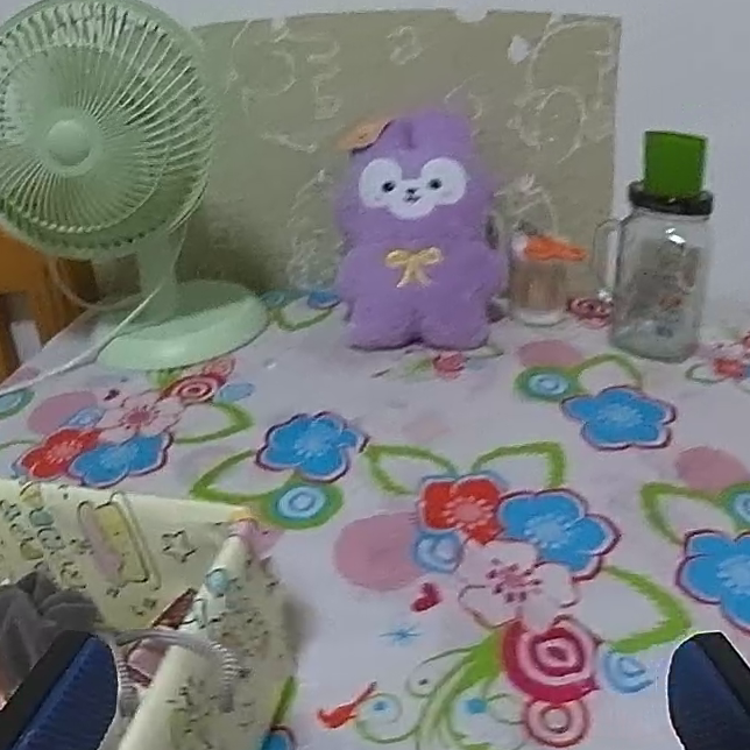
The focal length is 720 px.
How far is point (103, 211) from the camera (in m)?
0.488
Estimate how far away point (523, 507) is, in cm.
41.5
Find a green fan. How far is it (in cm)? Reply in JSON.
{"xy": [89, 101], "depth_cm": 43.7}
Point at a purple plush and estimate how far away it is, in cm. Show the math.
Pixel: (418, 270)
Edges: (342, 231), (486, 228)
Apparent size = sqrt((486 - 342)^2 + (231 - 228)^2) = 144 px
Actual size: about 12.3 cm
Depth = focal length * actual size / apparent size = 720 * 12.3 / 144 = 61.5 cm
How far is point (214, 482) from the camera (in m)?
0.449
